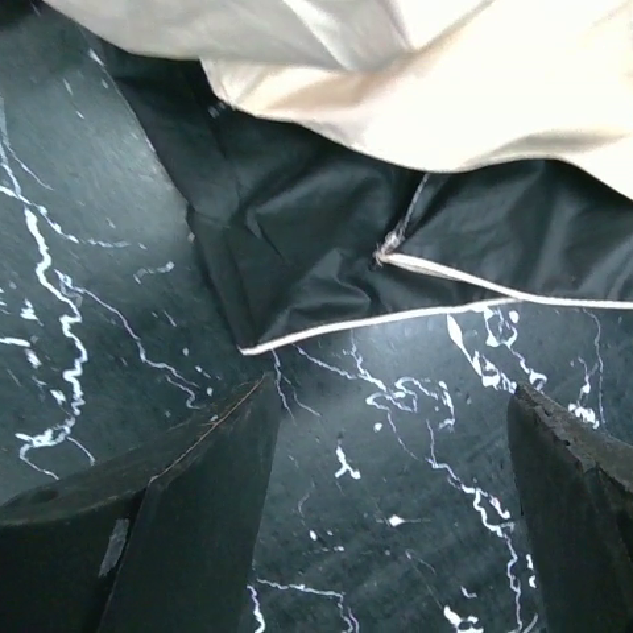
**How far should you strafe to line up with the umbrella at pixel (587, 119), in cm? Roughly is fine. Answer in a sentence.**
Lining my fingers up with the umbrella at pixel (587, 119) takes a sideways move of 6 centimetres to the right.

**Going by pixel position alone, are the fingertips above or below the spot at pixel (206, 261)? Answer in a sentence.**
In the shot, the fingertips are below the spot at pixel (206, 261).

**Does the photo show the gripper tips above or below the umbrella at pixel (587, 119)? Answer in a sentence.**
In the photo, the gripper tips are below the umbrella at pixel (587, 119).

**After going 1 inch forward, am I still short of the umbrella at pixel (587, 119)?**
Yes.

